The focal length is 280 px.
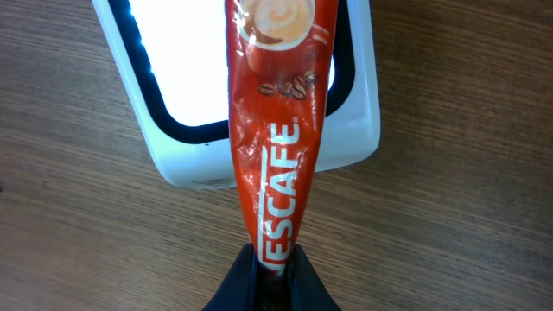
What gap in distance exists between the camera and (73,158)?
0.18 meters

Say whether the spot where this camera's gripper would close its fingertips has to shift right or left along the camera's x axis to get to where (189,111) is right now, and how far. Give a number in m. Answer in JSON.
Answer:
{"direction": "left", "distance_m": 0.029}

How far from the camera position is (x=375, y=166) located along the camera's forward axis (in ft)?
0.52

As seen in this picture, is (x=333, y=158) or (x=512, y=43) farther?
(x=512, y=43)

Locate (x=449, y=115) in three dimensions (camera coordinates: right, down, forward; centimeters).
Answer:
(9.6, -2.2, 15.2)

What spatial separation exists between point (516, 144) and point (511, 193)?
0.086 feet

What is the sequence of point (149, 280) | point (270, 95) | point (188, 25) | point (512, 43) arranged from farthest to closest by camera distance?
1. point (149, 280)
2. point (512, 43)
3. point (188, 25)
4. point (270, 95)

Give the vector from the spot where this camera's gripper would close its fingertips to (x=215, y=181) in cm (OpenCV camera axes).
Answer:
(-2.3, -2.4, 1.8)

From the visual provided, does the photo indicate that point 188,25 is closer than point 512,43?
Yes

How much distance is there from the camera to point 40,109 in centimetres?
18.0

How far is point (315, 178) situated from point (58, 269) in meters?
0.18

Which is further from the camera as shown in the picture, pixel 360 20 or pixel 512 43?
pixel 512 43

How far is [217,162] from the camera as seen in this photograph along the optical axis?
0.10m

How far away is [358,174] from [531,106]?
0.10m

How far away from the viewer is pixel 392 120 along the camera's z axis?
15.5cm

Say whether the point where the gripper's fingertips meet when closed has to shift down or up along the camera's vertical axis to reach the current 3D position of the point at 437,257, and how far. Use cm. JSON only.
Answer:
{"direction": "down", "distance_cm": 2.3}

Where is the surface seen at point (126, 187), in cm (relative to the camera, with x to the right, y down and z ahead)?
(-9.2, 2.1, 17.5)

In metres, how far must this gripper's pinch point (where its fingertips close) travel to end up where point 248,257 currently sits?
0.02

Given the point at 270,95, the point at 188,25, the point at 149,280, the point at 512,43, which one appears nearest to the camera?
the point at 270,95

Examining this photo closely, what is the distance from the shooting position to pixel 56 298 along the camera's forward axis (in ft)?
0.60

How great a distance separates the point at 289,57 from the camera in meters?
0.06

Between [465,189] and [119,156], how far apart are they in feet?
0.67

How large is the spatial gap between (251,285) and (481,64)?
0.540 ft

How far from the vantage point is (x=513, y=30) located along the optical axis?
0.484ft

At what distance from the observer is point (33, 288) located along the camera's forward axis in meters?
0.18

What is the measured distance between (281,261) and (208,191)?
102 millimetres

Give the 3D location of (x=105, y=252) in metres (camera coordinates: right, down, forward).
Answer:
(-0.108, 0.063, 0.178)
